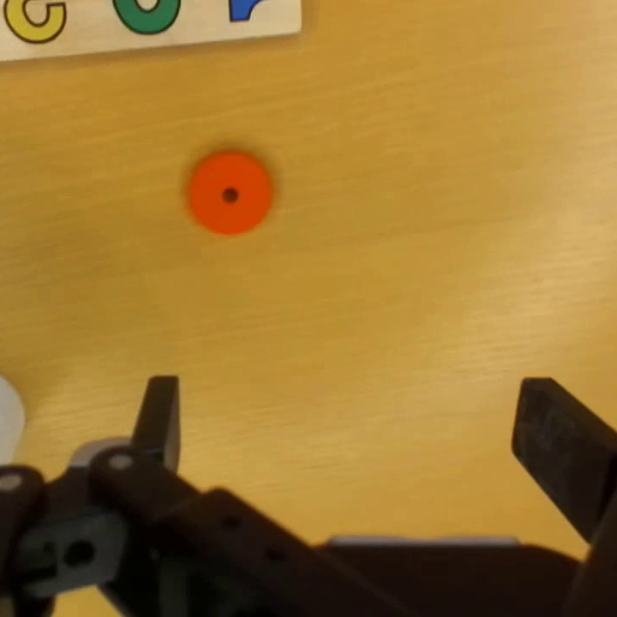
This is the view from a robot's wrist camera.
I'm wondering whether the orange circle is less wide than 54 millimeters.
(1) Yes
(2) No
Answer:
1
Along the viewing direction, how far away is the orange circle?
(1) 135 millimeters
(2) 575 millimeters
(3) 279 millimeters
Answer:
3
